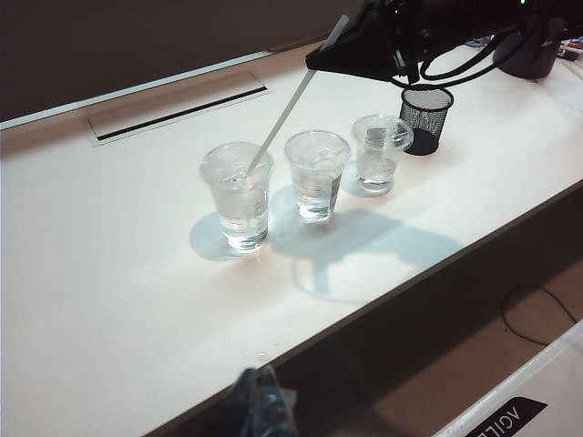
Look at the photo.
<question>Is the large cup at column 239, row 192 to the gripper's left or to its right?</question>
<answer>Left.</answer>
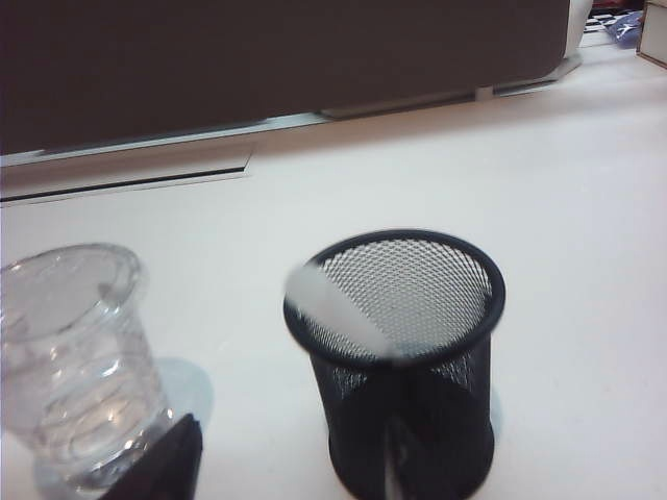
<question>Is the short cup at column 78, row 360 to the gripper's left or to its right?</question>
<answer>Left.</answer>
